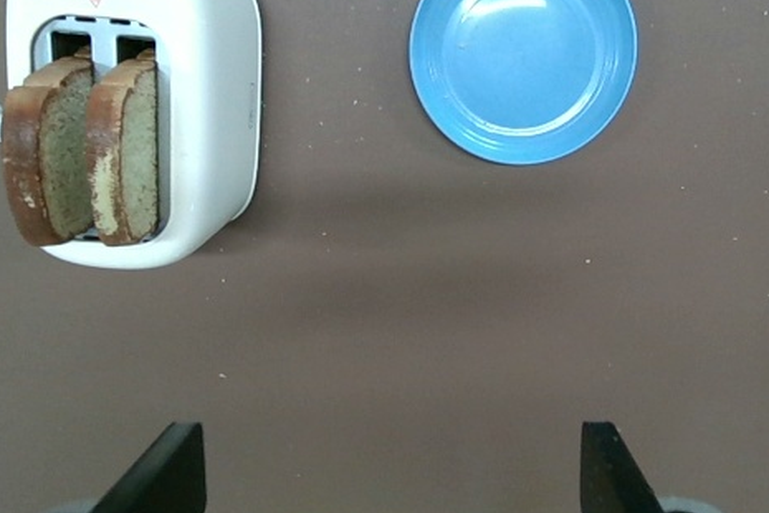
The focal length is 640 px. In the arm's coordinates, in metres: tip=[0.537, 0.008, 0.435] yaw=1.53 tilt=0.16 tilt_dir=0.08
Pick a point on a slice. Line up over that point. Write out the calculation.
Slice: at (42, 128)
Going straight down, the gripper lands at: (413, 142)
Gap right in the picture ≈ -0.203 m
Gap up in the picture ≈ 0.054 m
Picture right, in the arm's axes = (cos(yaw), sin(yaw)) = (cos(1.53), sin(1.53)) = (0.041, 0.999)
Picture up, in the arm's axes = (-sin(yaw), cos(yaw)) = (-0.999, 0.041)
Move = gap right · picture right + gap up · picture up = -0.203 · (0.041, 0.999) + 0.054 · (-0.999, 0.041) = (-0.062, -0.201) m
New position = tip + move = (0.537, 0.008) + (-0.062, -0.201) = (0.475, -0.193) m
Length of the move = √((-0.062)² + (-0.201)²) = 0.210 m
Lined up to begin with (within 0.02 m)? 0.210 ≥ 0.02, so no
